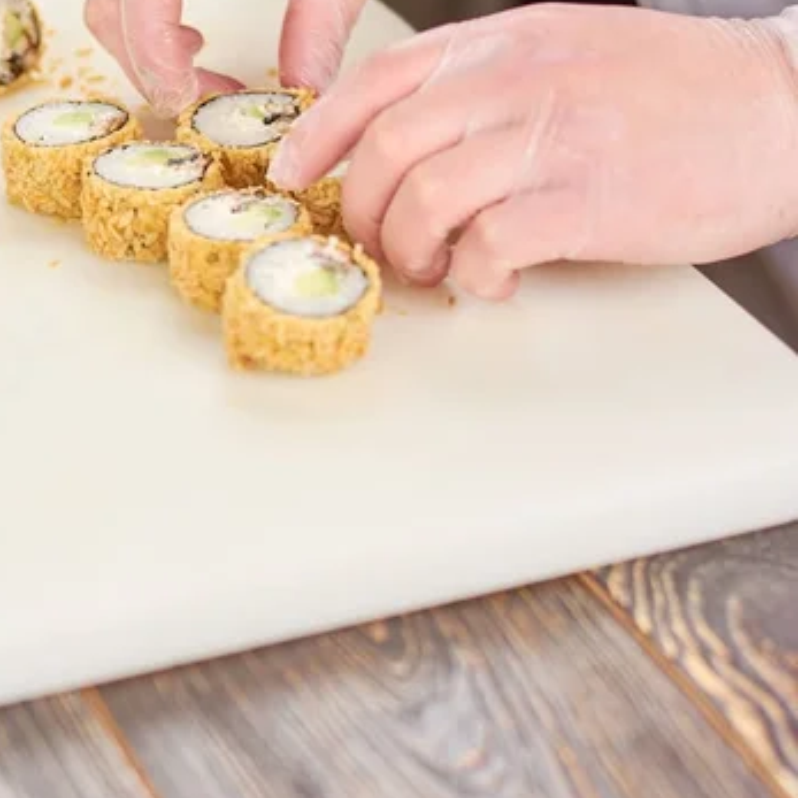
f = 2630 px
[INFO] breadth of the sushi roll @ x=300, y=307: 4.4 centimetres.
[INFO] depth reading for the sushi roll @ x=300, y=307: 69.4 centimetres.
